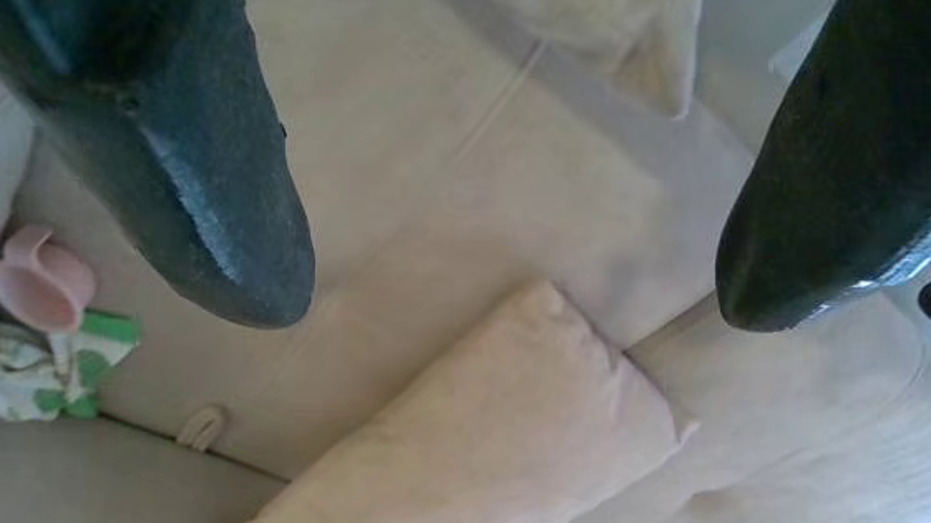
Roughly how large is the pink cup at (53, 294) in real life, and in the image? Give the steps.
True span ≈ 9.4 cm
Endpoints: (5, 246), (80, 321)
Span in pixels = sqrt((80 - 5)^2 + (321 - 246)^2) = 106 px
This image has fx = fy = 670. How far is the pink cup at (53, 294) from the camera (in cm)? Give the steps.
Depth = focal length * true span / span in pixels = 670 * 9.4 / 106 = 59.4 cm
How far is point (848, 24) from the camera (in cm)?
7.1
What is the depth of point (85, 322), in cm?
66.0
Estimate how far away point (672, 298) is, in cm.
59.5
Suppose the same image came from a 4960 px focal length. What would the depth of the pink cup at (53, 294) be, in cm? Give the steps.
Depth = focal length * true span / span in pixels = 4960 * 9.4 / 106 = 439.8 cm
